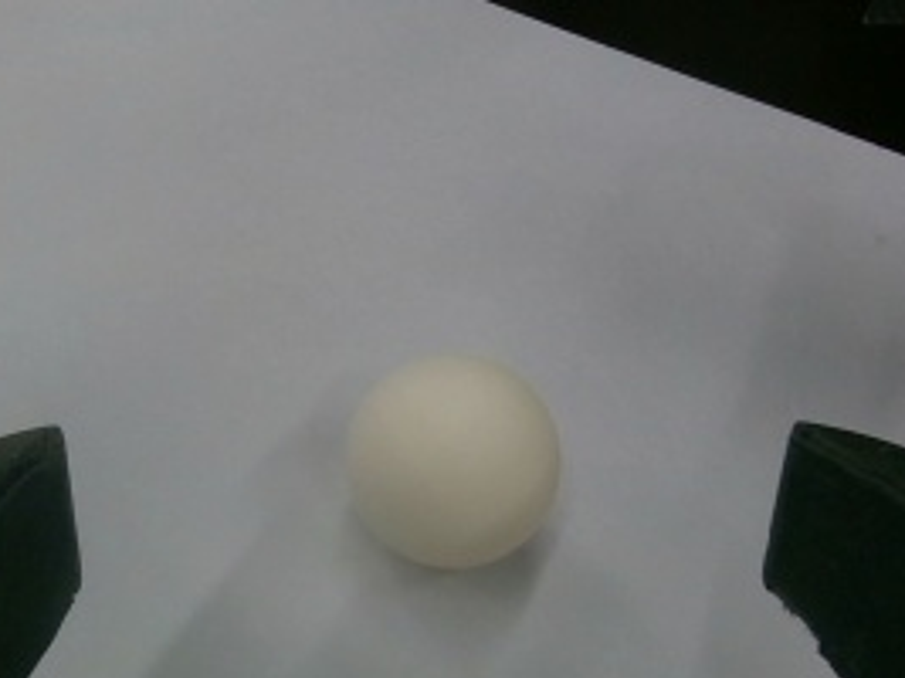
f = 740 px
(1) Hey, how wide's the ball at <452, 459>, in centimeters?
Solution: Around 3.9 centimeters, I'd say.
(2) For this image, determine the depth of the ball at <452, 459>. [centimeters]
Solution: About 12.4 centimeters from the camera.
